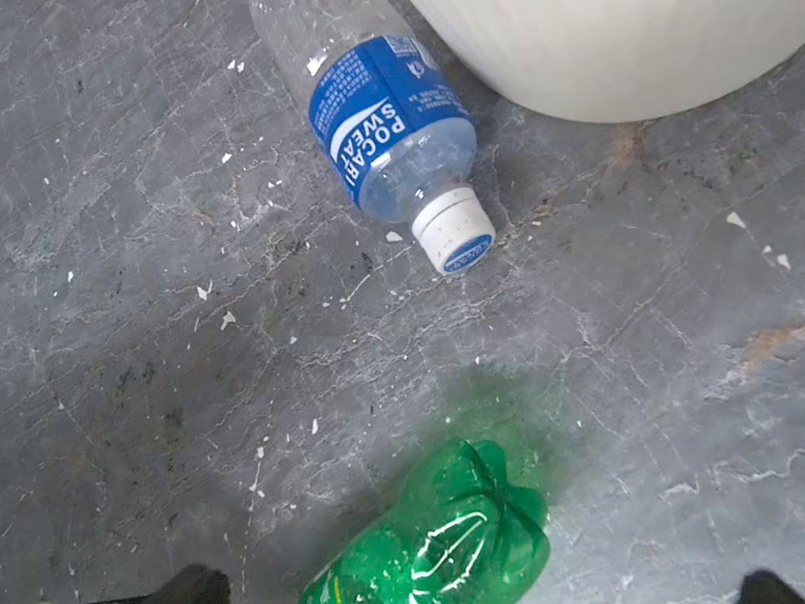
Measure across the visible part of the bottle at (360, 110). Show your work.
Real size ≈ 5.7 cm
Endpoints: (317, 137), (435, 64)
Apparent size = √((435 - 317)² + (137 - 64)²) = 139 px
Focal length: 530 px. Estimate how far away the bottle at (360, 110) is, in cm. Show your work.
Depth = focal length · real size / apparent size = 530 · 5.7 / 139 = 21.7 cm
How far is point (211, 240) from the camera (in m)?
0.311
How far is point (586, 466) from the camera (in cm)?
23.3
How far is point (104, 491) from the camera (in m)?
0.319
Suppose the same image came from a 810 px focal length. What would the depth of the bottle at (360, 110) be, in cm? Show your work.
Depth = focal length · real size / apparent size = 810 · 5.7 / 139 = 33.2 cm
